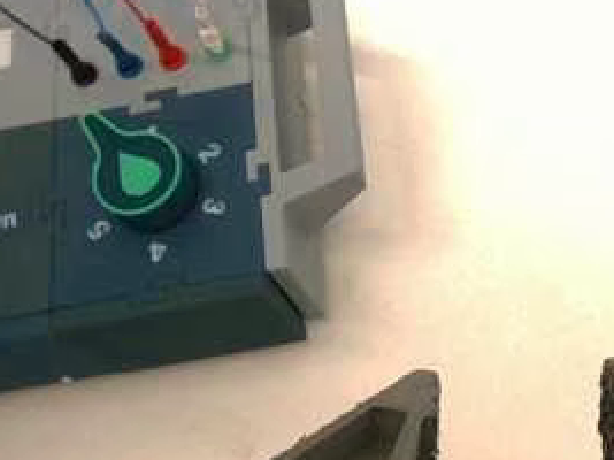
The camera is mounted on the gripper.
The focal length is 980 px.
Prompt: distance from camera to pixel (x=215, y=111)?
[1] 993 mm
[2] 476 mm
Response: [2] 476 mm

Prompt: Pixel (x=228, y=435) — depth?
[1] 506 mm
[2] 251 mm
[3] 356 mm
Response: [1] 506 mm

Prompt: What distance is pixel (x=539, y=125) from the camera at?
[1] 527 mm
[2] 1109 mm
[3] 1609 mm
[4] 765 mm
Response: [1] 527 mm

Prompt: Checking: how far is pixel (x=171, y=422) from my camera right now?
[1] 955 mm
[2] 151 mm
[3] 280 mm
[4] 517 mm
Response: [4] 517 mm

